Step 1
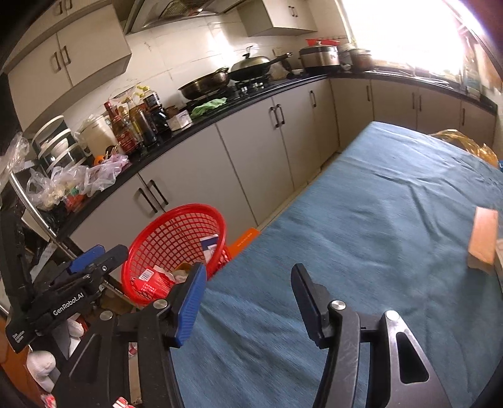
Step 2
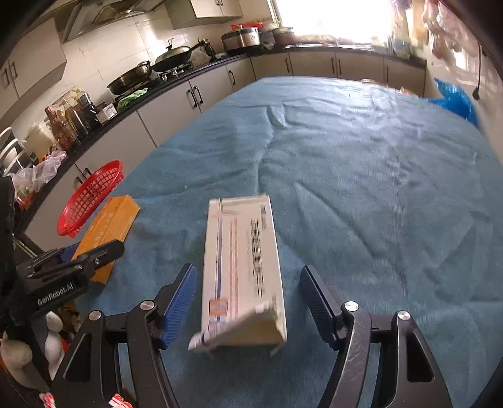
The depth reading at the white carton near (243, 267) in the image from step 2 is one hundred eighteen millimetres.
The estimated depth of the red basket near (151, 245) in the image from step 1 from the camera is three hundred fifty-three millimetres.
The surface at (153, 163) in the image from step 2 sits two hundred sixty-nine millimetres from the camera.
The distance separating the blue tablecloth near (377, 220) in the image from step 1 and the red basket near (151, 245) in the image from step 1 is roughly three hundred ninety-three millimetres.
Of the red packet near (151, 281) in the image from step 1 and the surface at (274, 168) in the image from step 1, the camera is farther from the surface at (274, 168) in the image from step 1.
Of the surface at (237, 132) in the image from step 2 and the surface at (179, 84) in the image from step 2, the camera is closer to the surface at (237, 132) in the image from step 2.
